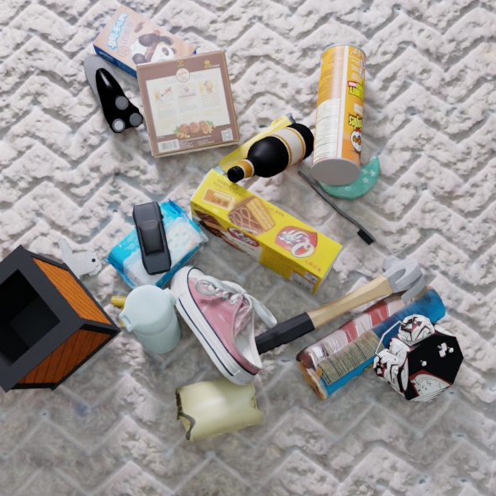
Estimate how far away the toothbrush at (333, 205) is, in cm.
123.9
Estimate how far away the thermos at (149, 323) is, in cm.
110.3
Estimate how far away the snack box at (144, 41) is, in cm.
128.4
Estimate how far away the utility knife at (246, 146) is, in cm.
125.7
